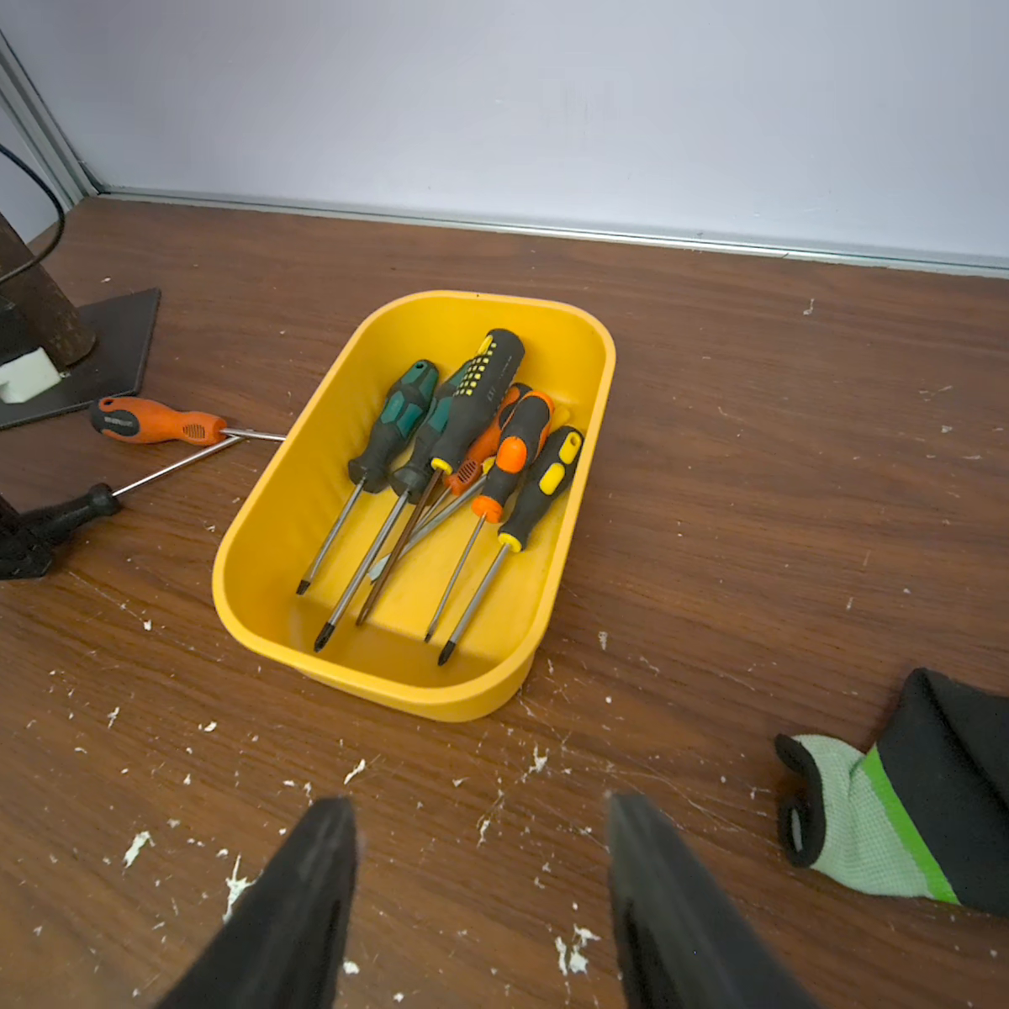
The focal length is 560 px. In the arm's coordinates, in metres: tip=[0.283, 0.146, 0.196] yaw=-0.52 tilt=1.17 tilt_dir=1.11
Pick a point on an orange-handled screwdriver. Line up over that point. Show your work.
Orange-handled screwdriver: at (130, 418)
Spot straight below the gripper: (532, 947)
Error right in the picture ≈ -0.270 m
Error up in the picture ≈ 0.289 m
Picture right, in the arm's axes = (cos(yaw), sin(yaw)) = (cos(-0.52), sin(-0.52)) = (0.868, -0.497)
Picture up, in the arm's axes = (-sin(yaw), cos(yaw)) = (0.497, 0.868)
Move = error right × picture right + error up × picture up = -0.270 × (0.868, -0.497) + 0.289 × (0.497, 0.868) = (-0.091, 0.385) m
Goal = tip + move = (0.283, 0.146) + (-0.091, 0.385) = (0.192, 0.531) m
Distance to move = √((-0.091)² + 0.385²) = 0.396 m
Already lined up (within 0.02 m)? 0.396 ≥ 0.02, so no
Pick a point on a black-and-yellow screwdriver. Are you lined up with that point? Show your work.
Black-and-yellow screwdriver: at (551, 474)
Spot straight below the gripper: (532, 947)
Error right in the picture ≈ 0.028 m
Error up in the picture ≈ 0.212 m
Picture right, in the arm's axes = (cos(yaw), sin(yaw)) = (cos(-0.52), sin(-0.52)) = (0.868, -0.497)
Picture up, in the arm's axes = (-sin(yaw), cos(yaw)) = (0.497, 0.868)
Move = error right × picture right + error up × picture up = 0.028 × (0.868, -0.497) + 0.212 × (0.497, 0.868) = (0.130, 0.170) m
Goal = tip + move = (0.283, 0.146) + (0.130, 0.170) = (0.413, 0.316) m
Distance to move = √(0.130² + 0.170²) = 0.214 m
Lined up (within 0.02 m)? 0.214 ≥ 0.02, so no
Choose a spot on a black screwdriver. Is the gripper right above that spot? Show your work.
Black screwdriver: at (405, 408)
Spot straight below the gripper: (532, 947)
Error right in the picture ≈ -0.062 m
Error up in the picture ≈ 0.267 m
Picture right, in the arm's axes = (cos(yaw), sin(yaw)) = (cos(-0.52), sin(-0.52)) = (0.868, -0.497)
Picture up, in the arm's axes = (-sin(yaw), cos(yaw)) = (0.497, 0.868)
Move = error right × picture right + error up × picture up = -0.062 × (0.868, -0.497) + 0.267 × (0.497, 0.868) = (0.079, 0.263) m
Goal = tip + move = (0.283, 0.146) + (0.079, 0.263) = (0.362, 0.409) m
Distance to move = √(0.079² + 0.263²) = 0.275 m
Lined up (within 0.02 m)? 0.275 ≥ 0.02, so no
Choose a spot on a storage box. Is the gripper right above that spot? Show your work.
Storage box: at (410, 327)
Spot straight below the gripper: (532, 947)
Error right in the picture ≈ -0.057 m
Error up in the picture ≈ 0.317 m
Picture right, in the arm's axes = (cos(yaw), sin(yaw)) = (cos(-0.52), sin(-0.52)) = (0.868, -0.497)
Picture up, in the arm's axes = (-sin(yaw), cos(yaw)) = (0.497, 0.868)
Move = error right × picture right + error up × picture up = -0.057 × (0.868, -0.497) + 0.317 × (0.497, 0.868) = (0.108, 0.303) m
Goal = tip + move = (0.283, 0.146) + (0.108, 0.303) = (0.391, 0.449) m
Distance to move = √(0.108² + 0.303²) = 0.322 m
Lined up (within 0.02 m)? 0.322 ≥ 0.02, so no
